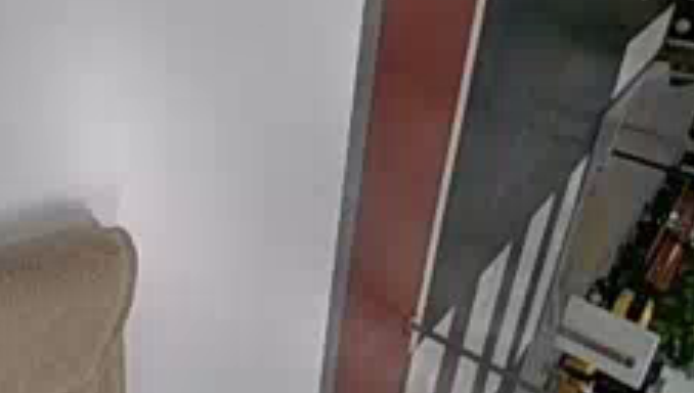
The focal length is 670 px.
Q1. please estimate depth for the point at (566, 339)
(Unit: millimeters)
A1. The camera is 7495mm from the point at (566, 339).

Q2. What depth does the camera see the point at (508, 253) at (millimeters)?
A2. Approximately 4968mm.

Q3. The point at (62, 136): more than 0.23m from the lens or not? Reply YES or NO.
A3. YES

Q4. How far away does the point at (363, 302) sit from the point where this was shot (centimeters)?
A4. Approximately 311.6cm.

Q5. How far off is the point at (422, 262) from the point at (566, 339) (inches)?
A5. 176.5in or so.

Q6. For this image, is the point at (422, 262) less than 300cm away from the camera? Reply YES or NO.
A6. NO

